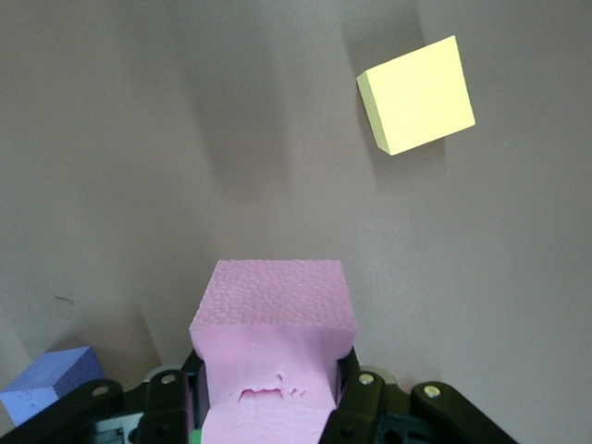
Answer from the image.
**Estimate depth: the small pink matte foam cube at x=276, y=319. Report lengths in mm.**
141 millimeters

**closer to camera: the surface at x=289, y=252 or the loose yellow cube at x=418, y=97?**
the loose yellow cube at x=418, y=97

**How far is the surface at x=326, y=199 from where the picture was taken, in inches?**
13.0 inches

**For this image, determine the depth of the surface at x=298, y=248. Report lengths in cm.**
34.5 centimeters

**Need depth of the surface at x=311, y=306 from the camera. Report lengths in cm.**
15.0 centimeters

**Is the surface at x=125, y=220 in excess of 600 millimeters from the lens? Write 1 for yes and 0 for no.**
0

